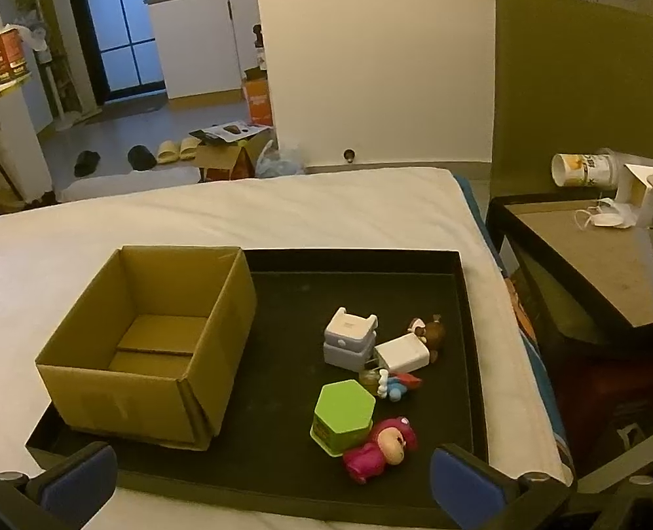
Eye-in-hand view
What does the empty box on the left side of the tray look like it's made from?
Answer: Brown cardboard
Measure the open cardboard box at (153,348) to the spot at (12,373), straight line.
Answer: 19.5 centimetres
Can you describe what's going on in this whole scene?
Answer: A dark tray sits on a bed or table covered in pale cloth, holding an open box and a small group of toys and little objects. Gripper fingers with blue pads poke in at the bottom corners. Behind it is a lived-in room with footwear on the floor, a cluttered box, and a glass-paned door.
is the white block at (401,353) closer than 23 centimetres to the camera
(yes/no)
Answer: no
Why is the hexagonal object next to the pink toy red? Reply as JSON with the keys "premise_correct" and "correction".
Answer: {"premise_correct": false, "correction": "The hexagonal object next to the pink toy is green, not red."}
